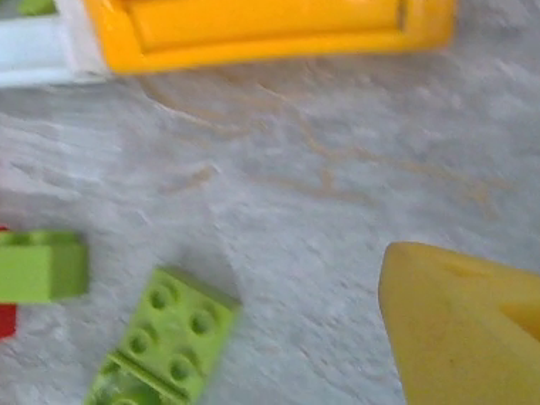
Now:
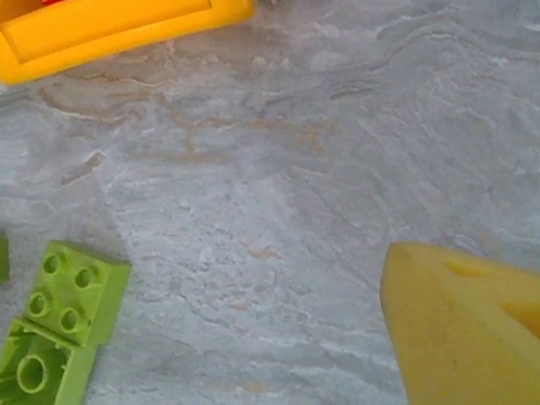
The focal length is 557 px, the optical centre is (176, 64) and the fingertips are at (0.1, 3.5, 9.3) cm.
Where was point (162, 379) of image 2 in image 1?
out of view
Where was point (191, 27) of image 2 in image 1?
[368, 46]
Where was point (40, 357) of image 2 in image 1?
[135, 401]
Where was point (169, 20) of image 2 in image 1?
[344, 35]
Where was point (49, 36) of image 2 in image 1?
[185, 27]
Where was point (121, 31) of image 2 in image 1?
[280, 38]
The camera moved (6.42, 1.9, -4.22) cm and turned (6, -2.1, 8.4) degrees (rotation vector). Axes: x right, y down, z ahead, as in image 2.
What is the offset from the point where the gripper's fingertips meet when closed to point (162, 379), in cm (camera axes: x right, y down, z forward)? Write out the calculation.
In image 1: out of view, so can't triangulate
Estimated depth ≈ 21.3 cm
Right of the camera ≈ -0.5 cm
Down from the camera ≈ 12.2 cm
From the fingertips = (right, down, depth) - fingertips = (-0.5, 12.2, 21.3) - (0.1, 3.5, 9.3) = (-0.6, 8.7, 12.0) cm
Is that point where the fingertips would close? no
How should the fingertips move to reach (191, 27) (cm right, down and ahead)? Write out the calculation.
In image 1: (368, 46)
Lens distortion: small
Corrected for the turn = (368, 46) rotated by (-6, 2.1, -8.4) degrees = (390, 75)
Parallax in x = 390 - 191 = 199 px
Pixels from centre = 390 - 176 = 214 px
Depth = (focal length * move right - pixels from centre * move ahead) / parallax = (557 * 6.42 - 214 * (-4.22)) / 199 = (3575.94 - (-903.08)) / 199 = 4479.02 / 199 = 22.5 cm
Right of the camera = (x - centre x) * depth / focal length = (191 - 176) * 22.5 / 557 = 0.6 cm
Down from the camera = (y - centre y) * depth / focal length = (27 - 64) * 22.5 / 557 = -1.5 cm
From the fingertips = (right, down, depth) - fingertips = (0.6, -1.5, 22.5) - (0.1, 3.5, 9.3) = (0.5, -5.0, 13.2) cm
Is that point where the fingertips would close? no
